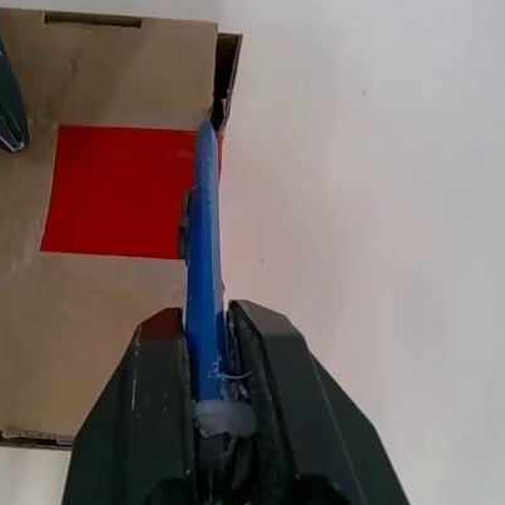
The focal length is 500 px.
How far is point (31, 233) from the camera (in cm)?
14.6
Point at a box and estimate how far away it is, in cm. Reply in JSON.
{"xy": [50, 260], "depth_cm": 14.4}
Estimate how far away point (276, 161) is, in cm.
22.9
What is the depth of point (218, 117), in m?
0.17
